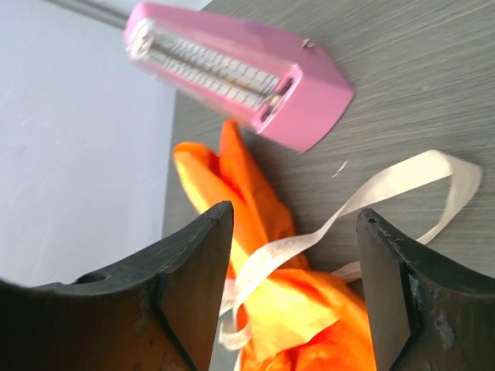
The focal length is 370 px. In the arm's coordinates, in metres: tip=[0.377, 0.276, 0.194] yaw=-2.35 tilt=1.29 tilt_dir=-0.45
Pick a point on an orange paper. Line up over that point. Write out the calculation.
Orange paper: pixel (302, 312)
Going straight down, the gripper lands at: (479, 240)
Offset right in the image: about -0.116 m
Offset up in the image: about -0.054 m
Image right, in the arm's axes = (cos(yaw), sin(yaw)) = (cos(-2.35), sin(-2.35)) = (-0.703, -0.711)
Image up, in the arm's axes = (-sin(yaw), cos(yaw)) = (0.711, -0.703)
Move = offset right * image right + offset up * image up = -0.116 * (-0.703, -0.711) + (-0.054) * (0.711, -0.703) = (0.043, 0.120) m
Goal = tip + move = (0.377, 0.276) + (0.043, 0.120) = (0.420, 0.396) m
Length of the move = sqrt(0.043^2 + 0.120^2) = 0.127 m
Lined up before the move (within 0.02 m)? 0.127 >= 0.02, so no
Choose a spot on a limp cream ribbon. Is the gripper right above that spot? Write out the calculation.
Limp cream ribbon: pixel (431, 166)
Going straight down, the gripper lands at: (479, 240)
Offset right in the image: about -0.028 m
Offset up in the image: about 0.060 m
Image right, in the arm's axes = (cos(yaw), sin(yaw)) = (cos(-2.35), sin(-2.35)) = (-0.703, -0.711)
Image up, in the arm's axes = (-sin(yaw), cos(yaw)) = (0.711, -0.703)
Move = offset right * image right + offset up * image up = -0.028 * (-0.703, -0.711) + 0.060 * (0.711, -0.703) = (0.062, -0.022) m
Goal = tip + move = (0.377, 0.276) + (0.062, -0.022) = (0.439, 0.254) m
Length of the move = sqrt(0.062^2 + (-0.022)^2) = 0.066 m
Lined up (within 0.02 m)? 0.066 >= 0.02, so no
